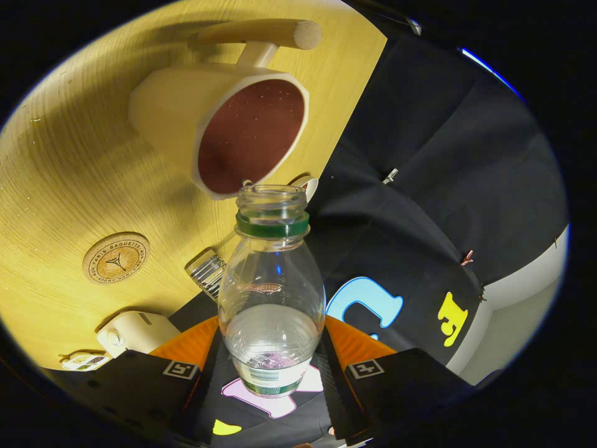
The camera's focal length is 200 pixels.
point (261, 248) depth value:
9 cm.
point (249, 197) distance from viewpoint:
8 cm.
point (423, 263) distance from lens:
81 cm.
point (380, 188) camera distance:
92 cm.
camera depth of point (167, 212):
21 cm.
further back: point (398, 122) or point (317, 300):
Point (398, 122).
